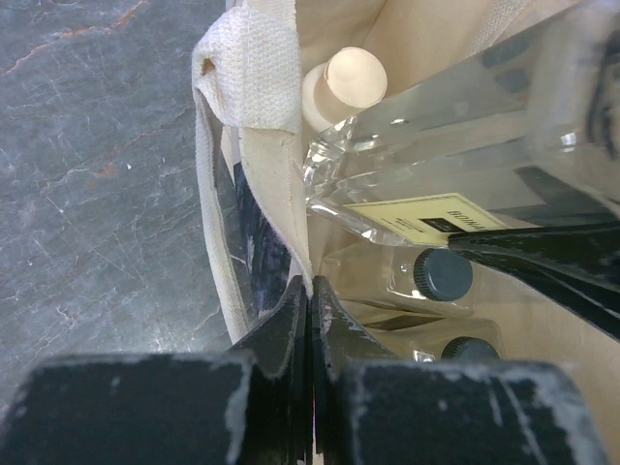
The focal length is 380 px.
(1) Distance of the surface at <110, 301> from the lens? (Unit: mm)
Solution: 348
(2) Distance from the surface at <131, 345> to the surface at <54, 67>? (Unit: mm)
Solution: 282
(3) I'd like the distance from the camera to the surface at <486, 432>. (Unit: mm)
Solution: 30
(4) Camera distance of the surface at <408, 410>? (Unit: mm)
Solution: 31
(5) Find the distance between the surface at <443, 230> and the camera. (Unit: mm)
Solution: 148
